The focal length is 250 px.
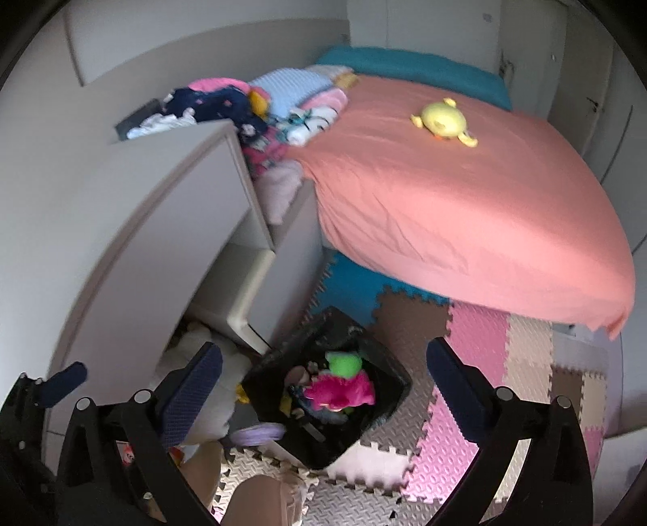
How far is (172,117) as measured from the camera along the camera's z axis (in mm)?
488

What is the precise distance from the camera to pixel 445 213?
0.617 m

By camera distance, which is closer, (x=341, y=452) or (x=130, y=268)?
(x=130, y=268)

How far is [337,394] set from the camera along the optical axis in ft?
2.083

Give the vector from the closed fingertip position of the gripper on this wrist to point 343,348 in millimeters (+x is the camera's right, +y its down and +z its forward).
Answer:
(61, 189, 593)

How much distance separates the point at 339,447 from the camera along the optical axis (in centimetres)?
53.7

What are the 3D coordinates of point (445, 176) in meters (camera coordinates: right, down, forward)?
(0.358, -0.283, 0.625)

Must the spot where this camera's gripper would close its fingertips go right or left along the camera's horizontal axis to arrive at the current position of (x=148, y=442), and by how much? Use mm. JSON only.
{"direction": "left", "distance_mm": 48}

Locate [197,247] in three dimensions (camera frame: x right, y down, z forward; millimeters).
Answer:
(-185, -38, 330)

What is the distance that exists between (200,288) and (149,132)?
0.459 meters

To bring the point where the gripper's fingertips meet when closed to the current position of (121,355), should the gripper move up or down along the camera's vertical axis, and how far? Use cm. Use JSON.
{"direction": "down", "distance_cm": 6.5}

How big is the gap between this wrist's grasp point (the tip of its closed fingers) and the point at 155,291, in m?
0.258

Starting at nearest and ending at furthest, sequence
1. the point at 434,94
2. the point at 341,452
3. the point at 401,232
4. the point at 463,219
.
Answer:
the point at 341,452
the point at 463,219
the point at 401,232
the point at 434,94

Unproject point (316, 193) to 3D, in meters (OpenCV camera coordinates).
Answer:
(-0.021, -0.241, 0.730)

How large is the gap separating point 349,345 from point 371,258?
1.034 feet

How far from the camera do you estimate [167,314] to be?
298 millimetres

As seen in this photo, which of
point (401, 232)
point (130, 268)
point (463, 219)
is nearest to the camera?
point (130, 268)

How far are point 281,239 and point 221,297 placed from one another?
20.1cm

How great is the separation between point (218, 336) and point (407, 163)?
2.463 ft

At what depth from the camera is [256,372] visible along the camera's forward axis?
2.098ft

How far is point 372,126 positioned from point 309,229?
46.3 cm

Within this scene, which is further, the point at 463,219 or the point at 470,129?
the point at 470,129

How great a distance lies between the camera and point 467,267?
2.340 feet

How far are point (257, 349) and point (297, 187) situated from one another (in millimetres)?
452

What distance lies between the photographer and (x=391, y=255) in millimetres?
806

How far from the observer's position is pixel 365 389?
2.109ft

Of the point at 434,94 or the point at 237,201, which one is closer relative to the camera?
the point at 237,201
